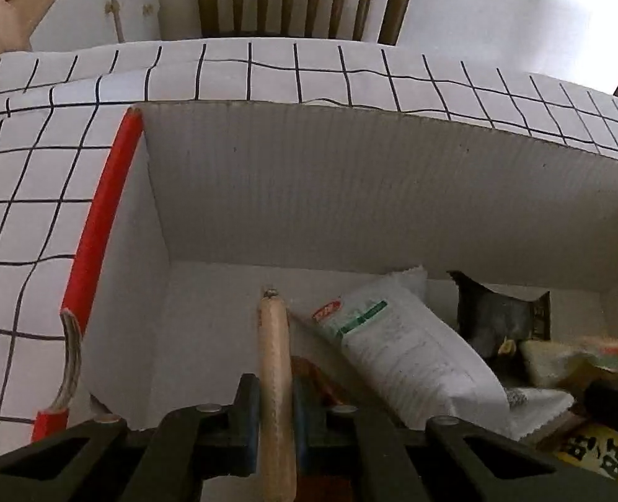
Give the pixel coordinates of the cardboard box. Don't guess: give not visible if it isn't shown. 405,183
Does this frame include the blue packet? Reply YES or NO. NO.
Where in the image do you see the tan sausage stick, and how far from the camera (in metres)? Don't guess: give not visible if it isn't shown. 276,375, 0.134 metres
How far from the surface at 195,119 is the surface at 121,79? 0.188 metres.
